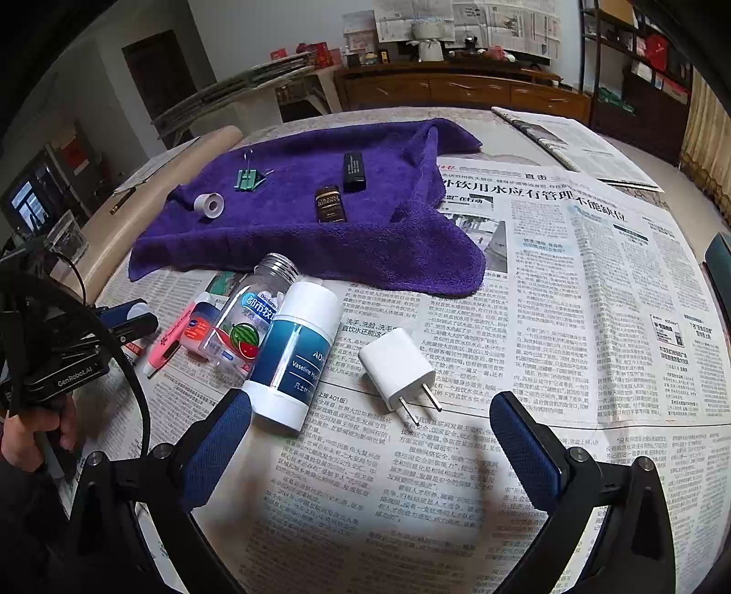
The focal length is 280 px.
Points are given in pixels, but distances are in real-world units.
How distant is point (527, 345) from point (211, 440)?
16.0 cm

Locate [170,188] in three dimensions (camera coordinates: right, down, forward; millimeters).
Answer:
(-372, -229, 388)

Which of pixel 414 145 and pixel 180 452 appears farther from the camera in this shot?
pixel 414 145

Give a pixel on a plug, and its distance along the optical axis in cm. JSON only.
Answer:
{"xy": [396, 369], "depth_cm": 12.5}

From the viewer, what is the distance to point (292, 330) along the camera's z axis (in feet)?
0.446

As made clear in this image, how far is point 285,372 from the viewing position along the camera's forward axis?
0.126 meters

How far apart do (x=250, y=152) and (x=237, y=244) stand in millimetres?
244

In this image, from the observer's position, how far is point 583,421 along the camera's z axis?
0.111 m

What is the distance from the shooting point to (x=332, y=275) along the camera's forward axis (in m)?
0.194

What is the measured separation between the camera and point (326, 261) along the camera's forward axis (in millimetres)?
187

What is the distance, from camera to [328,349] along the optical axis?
148 mm

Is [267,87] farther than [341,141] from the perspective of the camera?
Yes

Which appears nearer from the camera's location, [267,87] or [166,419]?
[166,419]

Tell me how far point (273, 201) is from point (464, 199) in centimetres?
19.6

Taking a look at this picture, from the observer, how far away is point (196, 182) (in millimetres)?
318

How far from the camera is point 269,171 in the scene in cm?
32.9

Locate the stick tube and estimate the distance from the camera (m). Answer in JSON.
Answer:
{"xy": [297, 351], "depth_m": 0.132}

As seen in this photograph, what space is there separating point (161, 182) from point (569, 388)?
2.071ft

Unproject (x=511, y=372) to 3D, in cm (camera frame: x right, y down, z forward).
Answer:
(7.6, 3.3, 13.8)
